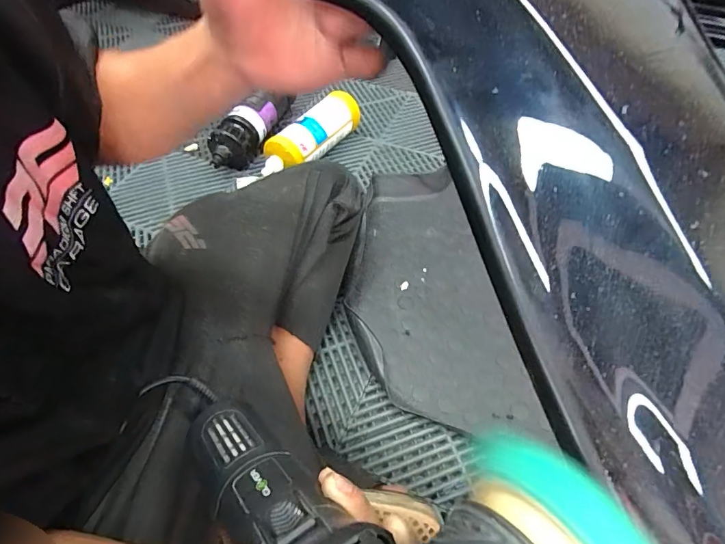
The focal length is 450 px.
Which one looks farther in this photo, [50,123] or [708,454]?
[50,123]

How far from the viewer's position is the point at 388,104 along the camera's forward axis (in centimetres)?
100.4

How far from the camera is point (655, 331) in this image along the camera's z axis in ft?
0.601

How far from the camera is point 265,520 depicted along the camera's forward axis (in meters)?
0.223

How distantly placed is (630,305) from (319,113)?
2.446ft

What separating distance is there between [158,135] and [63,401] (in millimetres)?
222

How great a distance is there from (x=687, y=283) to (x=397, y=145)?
2.545 ft

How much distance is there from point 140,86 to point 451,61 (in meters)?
0.279

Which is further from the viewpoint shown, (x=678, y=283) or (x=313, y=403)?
(x=313, y=403)

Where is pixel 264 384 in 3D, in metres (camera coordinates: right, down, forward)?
(-0.098, 0.112, 0.449)

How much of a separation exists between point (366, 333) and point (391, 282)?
0.114m

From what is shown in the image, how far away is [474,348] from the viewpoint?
0.609 meters

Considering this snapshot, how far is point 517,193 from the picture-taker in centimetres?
19.6

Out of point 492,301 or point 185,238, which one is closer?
point 185,238

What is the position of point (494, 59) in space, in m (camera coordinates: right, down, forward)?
(0.059, -0.095, 0.201)

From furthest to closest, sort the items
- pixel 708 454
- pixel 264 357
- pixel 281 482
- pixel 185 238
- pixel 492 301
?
pixel 492 301 → pixel 185 238 → pixel 264 357 → pixel 281 482 → pixel 708 454

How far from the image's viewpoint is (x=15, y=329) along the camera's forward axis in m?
0.248

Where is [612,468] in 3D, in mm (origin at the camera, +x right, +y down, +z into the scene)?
(103, 81, 186)

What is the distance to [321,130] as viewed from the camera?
2.723 ft

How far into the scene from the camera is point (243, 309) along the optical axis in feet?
1.607

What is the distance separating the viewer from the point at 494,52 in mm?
201

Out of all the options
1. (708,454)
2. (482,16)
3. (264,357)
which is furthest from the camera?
(264,357)

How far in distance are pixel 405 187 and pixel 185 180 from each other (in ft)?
1.381
